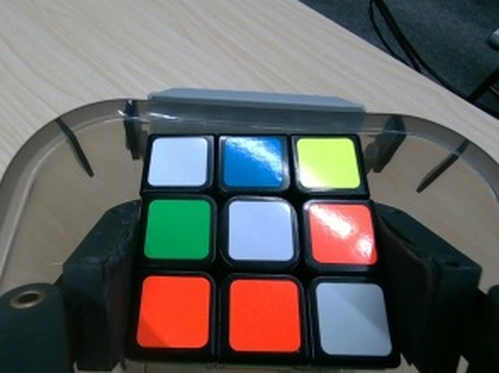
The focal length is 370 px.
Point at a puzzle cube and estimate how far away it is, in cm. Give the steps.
Location: (262, 244)
Opposite edges: (262, 134), (262, 363)
Span in the image = 363 - 134 = 229 px
Actual span ≈ 5.8 cm
Distance = focal length * actual span / span in the image = 370 * 5.8 / 229 = 9.4 cm
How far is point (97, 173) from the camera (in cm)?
13.9
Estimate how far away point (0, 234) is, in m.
0.103
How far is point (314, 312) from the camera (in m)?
0.080
